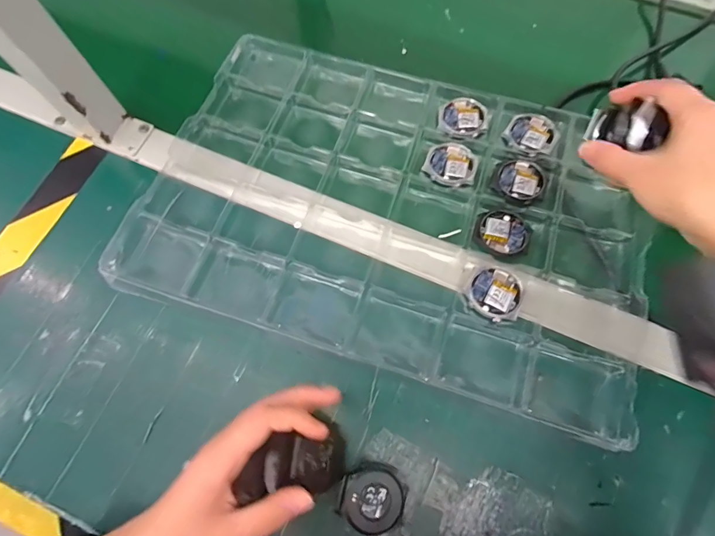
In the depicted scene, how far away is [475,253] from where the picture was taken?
13.61 inches

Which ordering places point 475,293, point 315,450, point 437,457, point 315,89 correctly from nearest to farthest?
point 315,450 < point 437,457 < point 475,293 < point 315,89

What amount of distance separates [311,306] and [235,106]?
9.52 inches

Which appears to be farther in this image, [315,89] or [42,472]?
[315,89]

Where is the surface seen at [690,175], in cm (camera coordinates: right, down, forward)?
(20.3, -5.7, 23.7)

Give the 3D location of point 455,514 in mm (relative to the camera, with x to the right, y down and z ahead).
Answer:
(73, 184, 292)

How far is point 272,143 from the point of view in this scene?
1.299 ft

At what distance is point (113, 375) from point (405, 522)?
260 millimetres

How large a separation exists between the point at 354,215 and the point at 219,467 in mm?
227

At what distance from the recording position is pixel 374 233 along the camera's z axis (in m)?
0.36

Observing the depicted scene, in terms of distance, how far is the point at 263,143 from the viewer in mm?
387

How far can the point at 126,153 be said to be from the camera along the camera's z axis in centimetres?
39.2

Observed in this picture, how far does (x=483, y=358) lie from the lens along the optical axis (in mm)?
330

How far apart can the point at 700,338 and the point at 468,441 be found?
0.17 meters

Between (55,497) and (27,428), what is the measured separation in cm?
6.0

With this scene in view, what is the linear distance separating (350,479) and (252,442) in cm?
8.0

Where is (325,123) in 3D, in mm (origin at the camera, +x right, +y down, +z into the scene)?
(-34, -154, 415)

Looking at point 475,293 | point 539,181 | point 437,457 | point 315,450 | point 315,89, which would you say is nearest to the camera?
point 315,450

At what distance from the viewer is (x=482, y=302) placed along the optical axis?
1.100ft

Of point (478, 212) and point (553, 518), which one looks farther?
point (478, 212)

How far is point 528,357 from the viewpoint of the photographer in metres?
0.33

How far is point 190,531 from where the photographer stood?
23.3cm

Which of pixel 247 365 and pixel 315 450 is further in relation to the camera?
pixel 247 365
